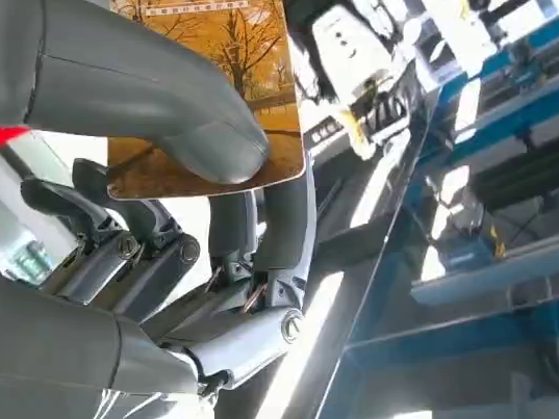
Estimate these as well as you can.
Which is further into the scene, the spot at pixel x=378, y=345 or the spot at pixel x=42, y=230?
the spot at pixel x=42, y=230

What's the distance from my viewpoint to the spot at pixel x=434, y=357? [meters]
approx. 2.32m

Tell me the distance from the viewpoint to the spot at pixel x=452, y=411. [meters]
approx. 2.04m

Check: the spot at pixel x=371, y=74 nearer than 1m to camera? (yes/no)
no

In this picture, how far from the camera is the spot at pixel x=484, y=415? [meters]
approx. 1.93m

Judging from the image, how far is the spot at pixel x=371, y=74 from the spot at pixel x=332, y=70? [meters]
approx. 0.17m

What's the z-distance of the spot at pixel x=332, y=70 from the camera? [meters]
approx. 2.03m

